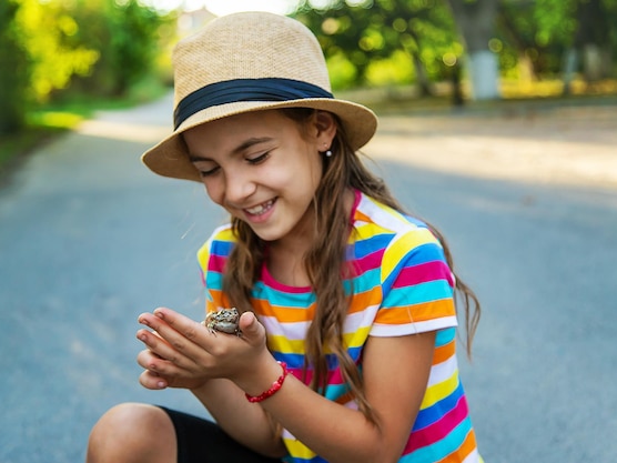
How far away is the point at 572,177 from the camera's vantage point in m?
7.95

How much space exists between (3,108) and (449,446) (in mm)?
15016

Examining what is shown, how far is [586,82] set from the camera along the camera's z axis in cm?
2136

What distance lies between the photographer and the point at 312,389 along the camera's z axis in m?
1.88

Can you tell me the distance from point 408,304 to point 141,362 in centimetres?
55

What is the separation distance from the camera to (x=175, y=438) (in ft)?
6.41

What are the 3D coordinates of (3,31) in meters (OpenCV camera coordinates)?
(-5.25, -3.44, 14.40)

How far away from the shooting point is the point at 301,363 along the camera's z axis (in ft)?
6.35

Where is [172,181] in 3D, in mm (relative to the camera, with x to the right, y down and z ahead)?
(-1568, -576, 9639)

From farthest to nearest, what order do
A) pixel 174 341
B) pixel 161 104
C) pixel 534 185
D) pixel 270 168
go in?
pixel 161 104, pixel 534 185, pixel 270 168, pixel 174 341

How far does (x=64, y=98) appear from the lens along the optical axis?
31.8 meters

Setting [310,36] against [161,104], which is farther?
[161,104]

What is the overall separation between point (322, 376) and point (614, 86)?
65.5 feet

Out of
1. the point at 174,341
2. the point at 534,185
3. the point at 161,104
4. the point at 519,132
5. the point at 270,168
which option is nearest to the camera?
the point at 174,341

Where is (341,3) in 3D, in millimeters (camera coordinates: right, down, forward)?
(885, -6147, 22559)

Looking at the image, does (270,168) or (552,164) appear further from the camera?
(552,164)

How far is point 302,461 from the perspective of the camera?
199 cm

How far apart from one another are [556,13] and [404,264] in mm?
23306

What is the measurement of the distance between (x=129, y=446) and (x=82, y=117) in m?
22.3

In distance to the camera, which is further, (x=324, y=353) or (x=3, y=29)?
(x=3, y=29)

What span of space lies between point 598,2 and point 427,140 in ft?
42.2

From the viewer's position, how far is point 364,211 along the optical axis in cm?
191

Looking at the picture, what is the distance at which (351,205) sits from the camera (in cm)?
195
